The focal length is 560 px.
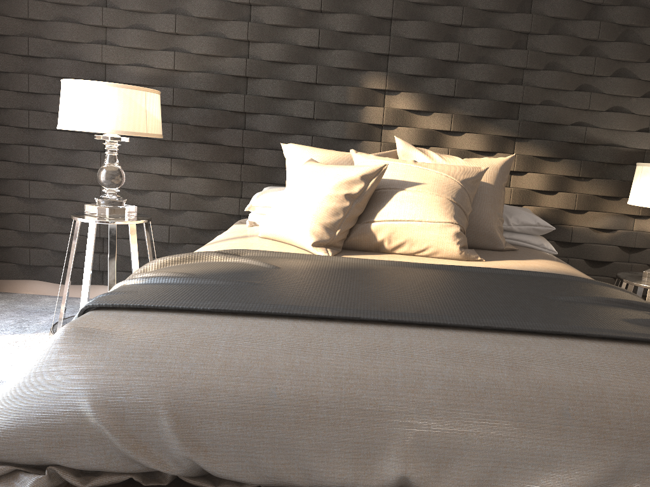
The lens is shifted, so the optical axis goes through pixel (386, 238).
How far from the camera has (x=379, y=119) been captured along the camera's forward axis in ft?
10.6

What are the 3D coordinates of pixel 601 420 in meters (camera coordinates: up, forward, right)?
(-0.41, 1.25, 0.48)

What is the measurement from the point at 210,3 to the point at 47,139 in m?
1.22

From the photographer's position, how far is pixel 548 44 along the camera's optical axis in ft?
10.6

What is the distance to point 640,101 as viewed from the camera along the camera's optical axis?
3.30 m

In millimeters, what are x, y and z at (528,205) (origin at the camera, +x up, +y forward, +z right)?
(195, 3383, 861)

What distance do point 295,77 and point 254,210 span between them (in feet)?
2.87

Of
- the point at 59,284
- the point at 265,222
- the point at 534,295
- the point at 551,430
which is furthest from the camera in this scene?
the point at 59,284

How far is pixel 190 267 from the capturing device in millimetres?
1794

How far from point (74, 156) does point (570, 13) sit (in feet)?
9.75

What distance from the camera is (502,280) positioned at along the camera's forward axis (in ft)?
6.26

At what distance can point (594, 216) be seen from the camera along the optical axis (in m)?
3.39

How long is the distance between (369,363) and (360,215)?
114 centimetres

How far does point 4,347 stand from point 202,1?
6.68 ft

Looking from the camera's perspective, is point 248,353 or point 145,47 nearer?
point 248,353

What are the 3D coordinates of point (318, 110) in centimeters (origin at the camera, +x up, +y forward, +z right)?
(74, 322, -39)

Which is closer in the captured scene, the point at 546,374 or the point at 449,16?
the point at 546,374

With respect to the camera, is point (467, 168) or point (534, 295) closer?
point (534, 295)

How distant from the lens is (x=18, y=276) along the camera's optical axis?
3316 millimetres

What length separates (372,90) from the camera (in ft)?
10.6

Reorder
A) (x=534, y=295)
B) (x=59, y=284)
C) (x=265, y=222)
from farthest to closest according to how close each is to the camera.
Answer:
(x=59, y=284), (x=265, y=222), (x=534, y=295)

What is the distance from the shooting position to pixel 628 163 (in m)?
3.36

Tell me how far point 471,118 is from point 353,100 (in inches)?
27.7
